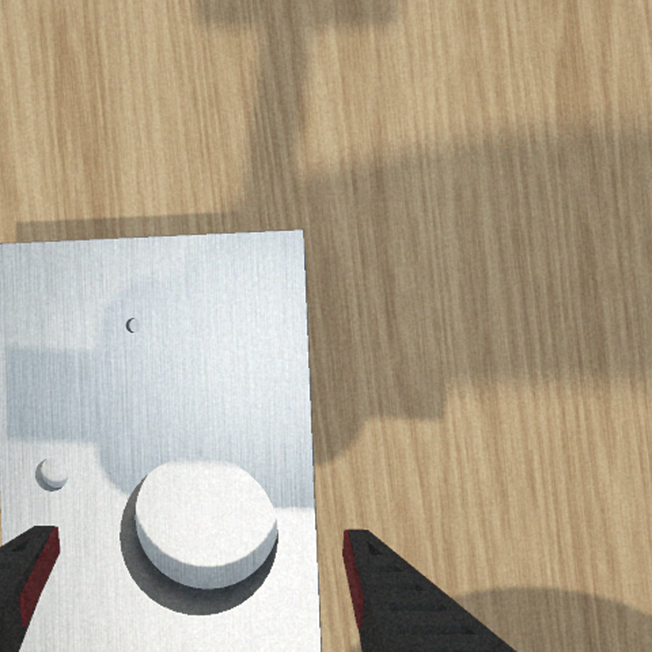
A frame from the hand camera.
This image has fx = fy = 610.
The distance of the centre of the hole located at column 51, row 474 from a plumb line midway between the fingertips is 5.0 centimetres.
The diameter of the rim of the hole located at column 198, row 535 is 4.7 centimetres.
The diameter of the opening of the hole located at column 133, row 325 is 0.4 centimetres.
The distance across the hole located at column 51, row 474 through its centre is 1.0 centimetres.
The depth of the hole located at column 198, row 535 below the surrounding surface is 1.8 centimetres.
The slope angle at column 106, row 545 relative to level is 0 degrees.
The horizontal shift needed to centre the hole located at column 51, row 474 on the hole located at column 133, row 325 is 5.0 centimetres.
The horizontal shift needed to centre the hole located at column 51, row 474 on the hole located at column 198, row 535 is 4.7 centimetres.
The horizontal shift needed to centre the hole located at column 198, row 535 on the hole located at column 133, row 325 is 6.4 centimetres.
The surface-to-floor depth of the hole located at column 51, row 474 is 0.4 centimetres.
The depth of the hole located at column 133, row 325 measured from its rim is 0.4 centimetres.
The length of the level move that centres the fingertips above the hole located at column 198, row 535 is 1.5 centimetres.
